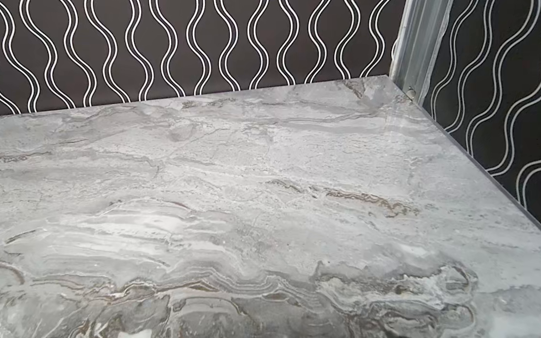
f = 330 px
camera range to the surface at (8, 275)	22 centimeters
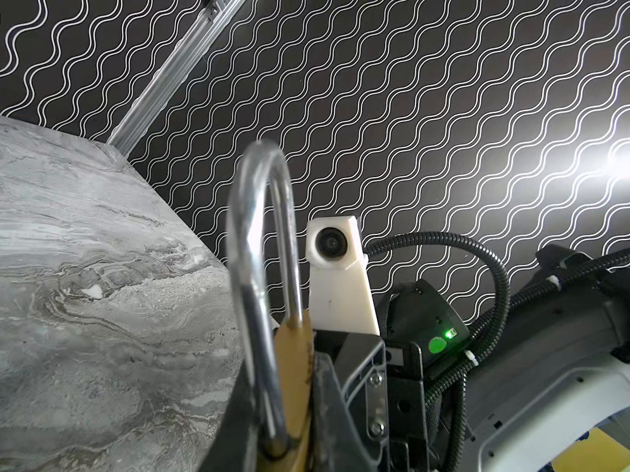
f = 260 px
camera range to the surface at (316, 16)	56 centimeters
